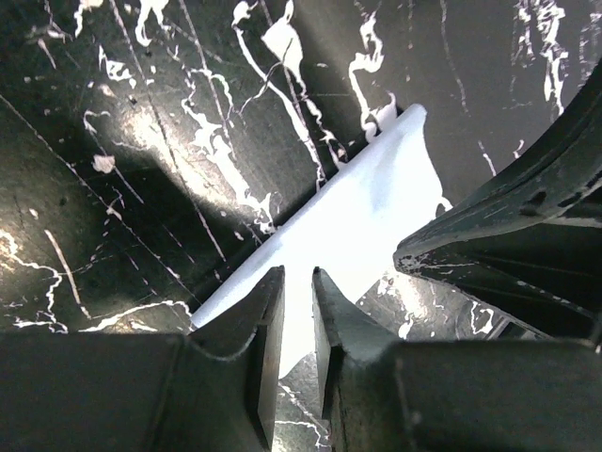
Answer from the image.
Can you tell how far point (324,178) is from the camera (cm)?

16.8 centimeters

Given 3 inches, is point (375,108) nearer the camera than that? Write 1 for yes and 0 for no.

0

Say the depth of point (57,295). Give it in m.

0.126 meters

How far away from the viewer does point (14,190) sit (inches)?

4.4 inches

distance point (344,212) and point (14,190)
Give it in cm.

12.6 centimeters

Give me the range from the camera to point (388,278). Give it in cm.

20.9 centimeters

